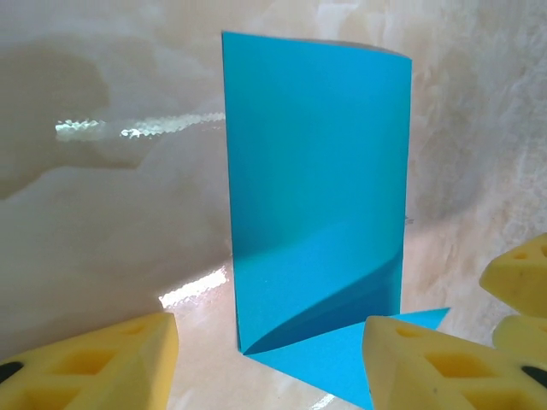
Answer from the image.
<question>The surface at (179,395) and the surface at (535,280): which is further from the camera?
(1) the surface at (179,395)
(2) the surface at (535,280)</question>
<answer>2</answer>
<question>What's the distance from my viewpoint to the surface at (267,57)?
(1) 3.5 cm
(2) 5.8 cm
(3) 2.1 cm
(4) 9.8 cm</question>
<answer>4</answer>
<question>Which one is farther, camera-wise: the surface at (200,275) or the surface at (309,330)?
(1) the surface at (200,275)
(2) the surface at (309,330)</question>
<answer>2</answer>
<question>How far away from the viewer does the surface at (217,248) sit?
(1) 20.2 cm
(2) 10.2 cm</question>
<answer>2</answer>
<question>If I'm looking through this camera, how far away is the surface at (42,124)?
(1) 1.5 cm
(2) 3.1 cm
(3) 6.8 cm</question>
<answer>3</answer>
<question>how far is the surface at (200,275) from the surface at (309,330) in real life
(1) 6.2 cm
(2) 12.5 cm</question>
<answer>1</answer>
